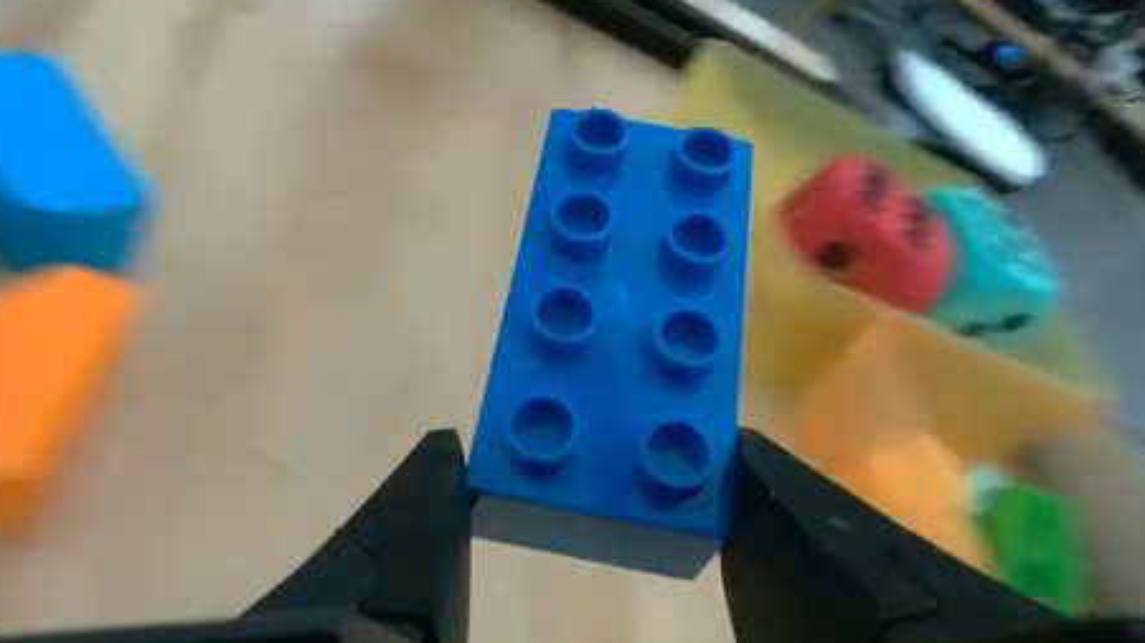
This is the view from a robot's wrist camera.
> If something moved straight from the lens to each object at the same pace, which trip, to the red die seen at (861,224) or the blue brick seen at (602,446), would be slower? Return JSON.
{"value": "the red die"}
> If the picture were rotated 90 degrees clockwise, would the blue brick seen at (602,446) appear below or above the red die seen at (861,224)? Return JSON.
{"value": "above"}
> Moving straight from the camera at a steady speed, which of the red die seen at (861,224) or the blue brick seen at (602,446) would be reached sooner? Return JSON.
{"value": "the blue brick"}
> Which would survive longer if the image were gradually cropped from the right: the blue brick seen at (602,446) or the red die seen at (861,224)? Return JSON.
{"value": "the blue brick"}
